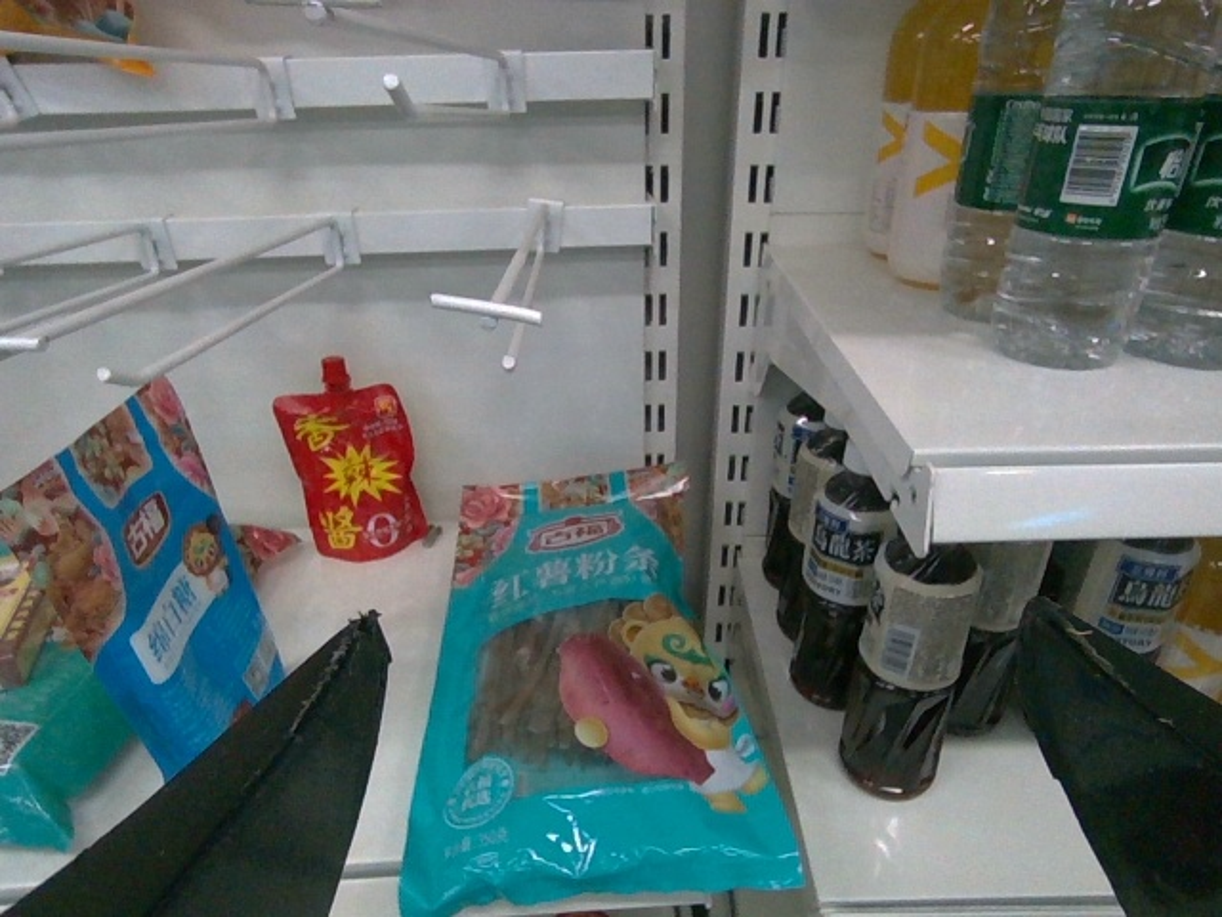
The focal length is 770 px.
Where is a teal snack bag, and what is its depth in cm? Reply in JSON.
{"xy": [592, 763], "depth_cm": 41.1}
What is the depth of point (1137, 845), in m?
0.08
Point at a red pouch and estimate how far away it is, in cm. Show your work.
Pixel: (346, 434)
Edges: (299, 474), (410, 440)
Apparent span = √((410 − 299)² + (474 − 440)²) = 116 px
True span ≈ 9.1 cm
Distance from the camera = focal length × true span ÷ apparent span = 770 × 9.1 ÷ 116 = 60.4 cm
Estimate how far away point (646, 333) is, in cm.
64.1
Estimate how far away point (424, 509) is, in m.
0.69
